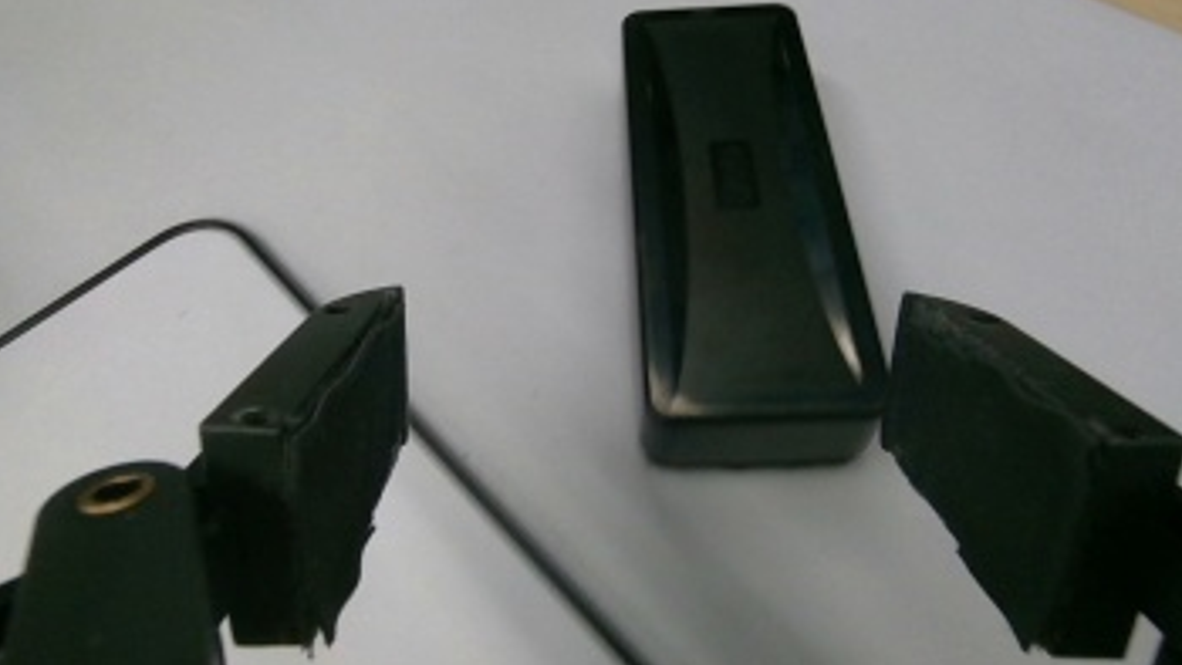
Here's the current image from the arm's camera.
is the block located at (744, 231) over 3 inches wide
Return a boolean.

False

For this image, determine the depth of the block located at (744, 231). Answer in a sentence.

The camera sees the block located at (744, 231) at a depth of 0.158 meters.

